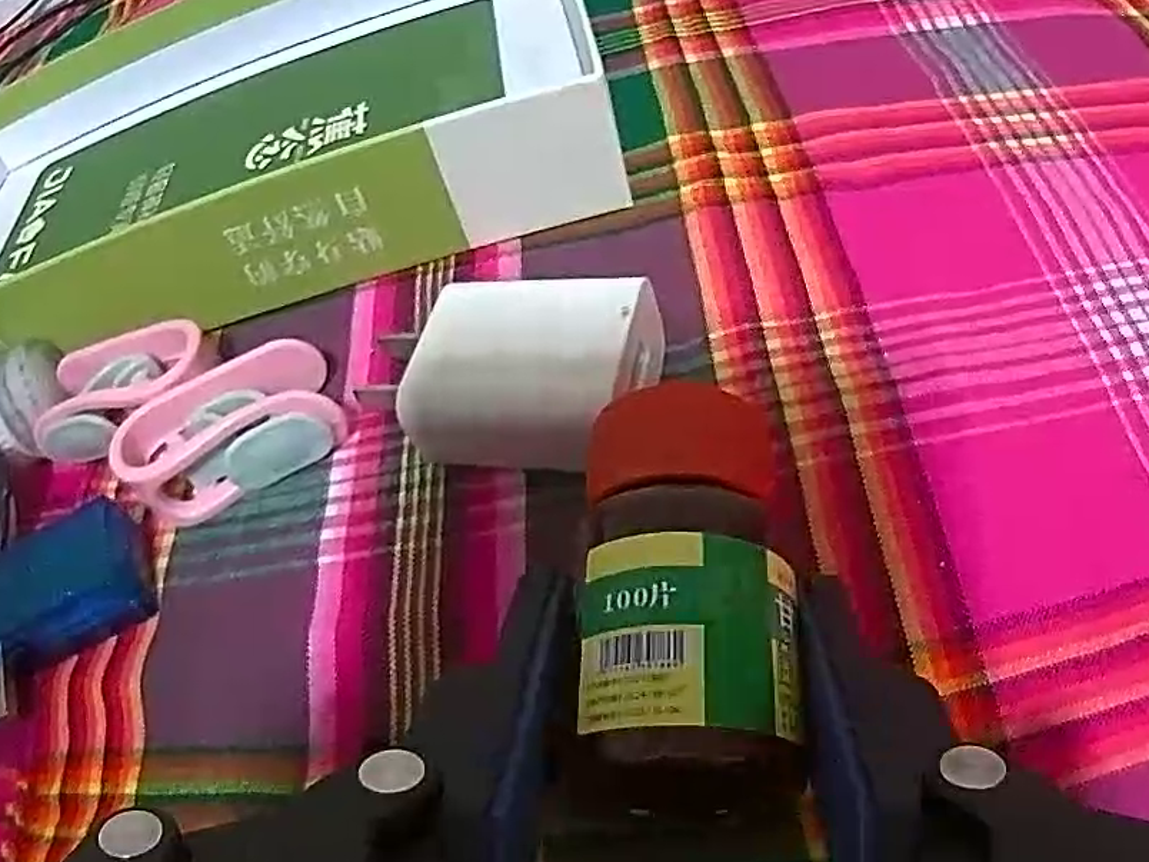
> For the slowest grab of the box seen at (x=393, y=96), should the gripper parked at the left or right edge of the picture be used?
right
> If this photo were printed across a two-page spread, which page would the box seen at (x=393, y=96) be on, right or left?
left
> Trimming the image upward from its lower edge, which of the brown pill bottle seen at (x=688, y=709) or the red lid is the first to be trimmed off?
the brown pill bottle
